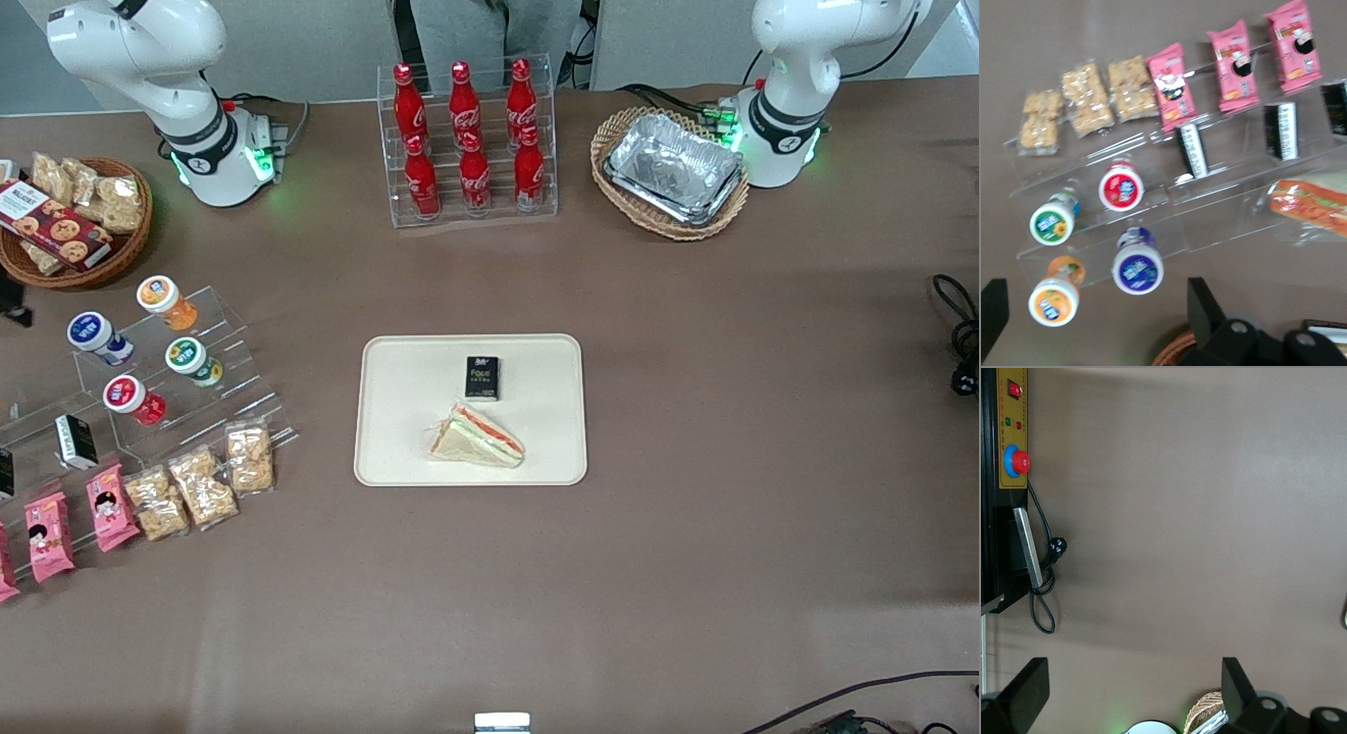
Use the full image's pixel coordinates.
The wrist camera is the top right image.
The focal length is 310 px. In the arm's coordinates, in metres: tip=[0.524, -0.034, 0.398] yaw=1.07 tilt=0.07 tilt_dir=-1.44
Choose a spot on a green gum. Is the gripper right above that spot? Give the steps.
Green gum: at (1053, 221)
Where the gripper would land: (1123, 186)
Error right in the image ≈ -0.092 m
Error up in the image ≈ -0.047 m
Image right, in the arm's axes = (cos(yaw), sin(yaw)) = (cos(1.07), sin(1.07)) = (0.480, 0.877)
Image up, in the arm's axes = (-sin(yaw), cos(yaw)) = (-0.877, 0.480)
Move = error right × image right + error up × image up = -0.092 × (0.480, 0.877) + (-0.047) × (-0.877, 0.480) = (-0.003, -0.103) m
Goal = tip + move = (0.524, -0.034) + (-0.003, -0.103) = (0.521, -0.137) m
Length of the move = √((-0.003)² + (-0.103)²) = 0.103 m
Lined up (within 0.02 m)? 0.103 ≥ 0.02, so no
